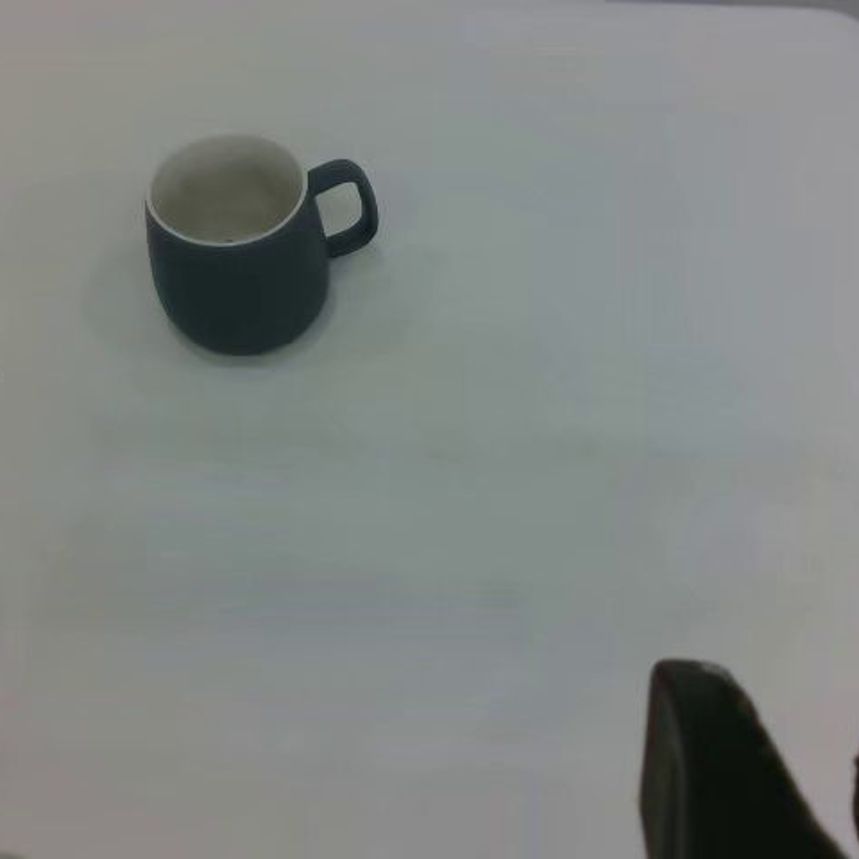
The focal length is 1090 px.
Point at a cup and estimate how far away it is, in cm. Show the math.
Location: (242, 251)
Opposite edges: (225, 354), (279, 146)
Apparent size = sqrt((279 - 225)^2 + (354 - 146)^2) = 215 px
True size ≈ 11.0 cm
Depth = focal length * true size / apparent size = 1090 * 11.0 / 215 = 55.8 cm
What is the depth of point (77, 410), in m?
0.57
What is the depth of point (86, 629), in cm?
50.3
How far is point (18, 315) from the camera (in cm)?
60.1
